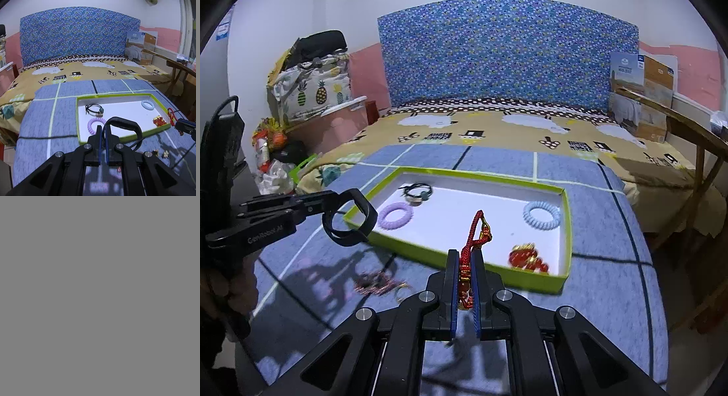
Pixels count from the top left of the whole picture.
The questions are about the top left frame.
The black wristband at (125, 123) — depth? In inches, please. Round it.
5 inches
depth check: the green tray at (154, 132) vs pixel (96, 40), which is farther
pixel (96, 40)
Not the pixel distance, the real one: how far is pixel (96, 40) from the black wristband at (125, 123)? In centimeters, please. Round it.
143 centimeters
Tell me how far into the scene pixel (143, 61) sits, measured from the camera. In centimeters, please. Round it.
120 centimeters
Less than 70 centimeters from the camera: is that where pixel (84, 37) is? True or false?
false
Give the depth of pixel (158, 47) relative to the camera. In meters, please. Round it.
1.11 meters
